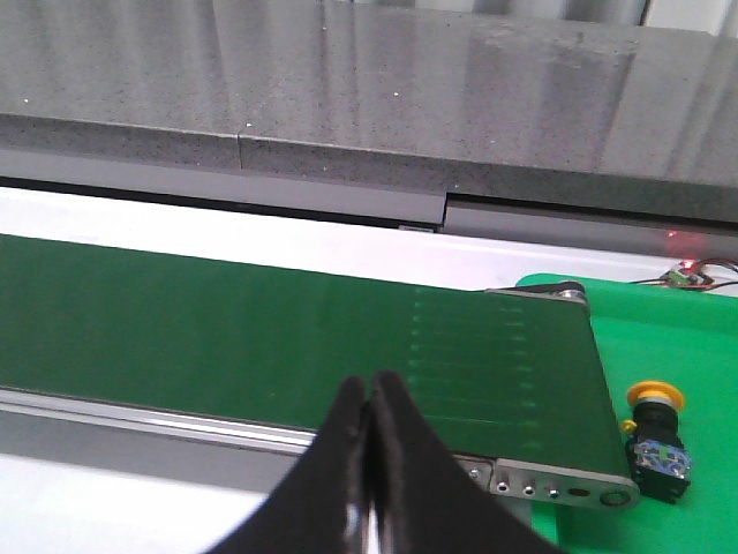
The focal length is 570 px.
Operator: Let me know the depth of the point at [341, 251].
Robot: about 599 millimeters
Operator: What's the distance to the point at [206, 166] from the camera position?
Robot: about 612 millimeters
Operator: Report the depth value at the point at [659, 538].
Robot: about 363 millimeters
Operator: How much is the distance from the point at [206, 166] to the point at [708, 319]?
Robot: about 511 millimeters
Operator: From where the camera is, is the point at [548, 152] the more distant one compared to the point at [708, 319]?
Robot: yep
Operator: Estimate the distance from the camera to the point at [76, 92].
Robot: about 652 millimeters
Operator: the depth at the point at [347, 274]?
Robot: about 569 millimeters
